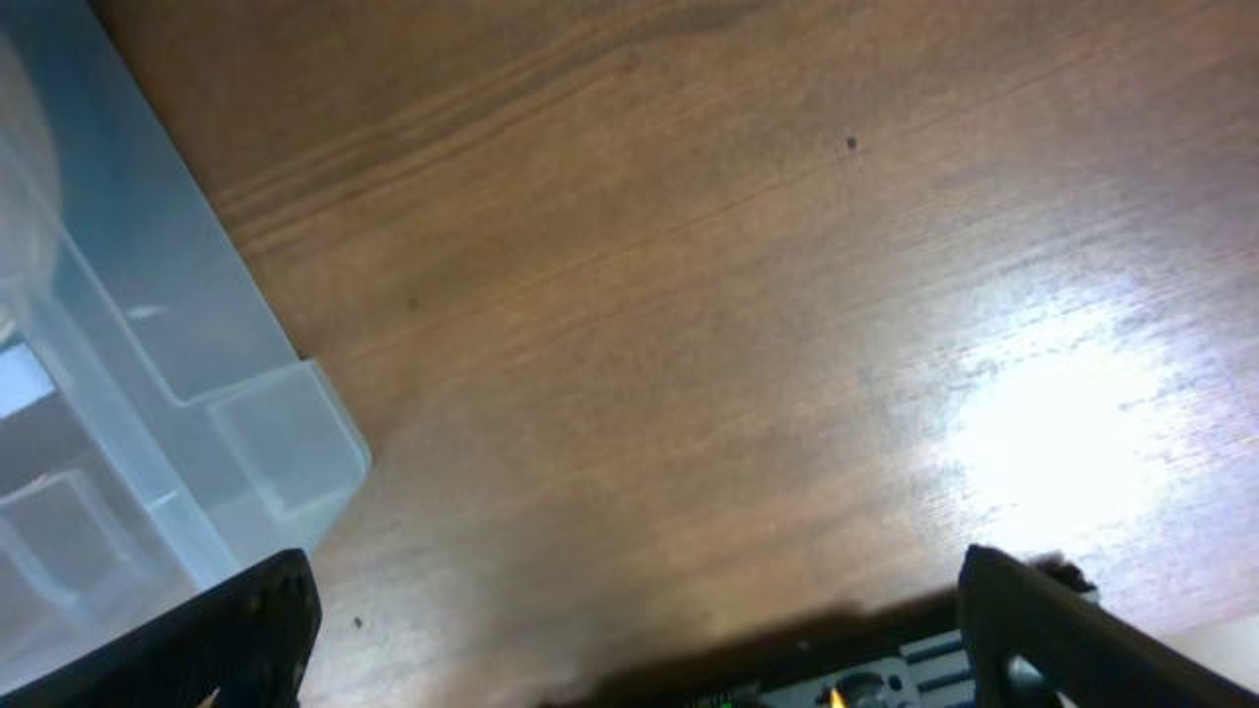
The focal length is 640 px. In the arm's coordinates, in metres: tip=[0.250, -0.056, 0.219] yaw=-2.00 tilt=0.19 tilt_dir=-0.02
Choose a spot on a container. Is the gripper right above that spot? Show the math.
Container: pixel (246, 471)
Spot straight below the gripper: (662, 307)
Offset right in the image ≈ -0.217 m
Offset up in the image ≈ -0.088 m
Image right, in the arm's axes = (cos(yaw), sin(yaw)) = (cos(-2.00), sin(-2.00)) = (-0.416, -0.909)
Image up, in the arm's axes = (-sin(yaw), cos(yaw)) = (0.909, -0.416)
Move = offset right × image right + offset up × image up = -0.217 × (-0.416, -0.909) + (-0.088) × (0.909, -0.416) = (0.010, 0.234) m
Target = tip + move = (0.250, -0.056) + (0.010, 0.234) = (0.260, 0.178) m
Distance to move = √(0.010² + 0.234²) = 0.234 m
Lined up (within 0.02 m)? 0.234 ≥ 0.02, so no
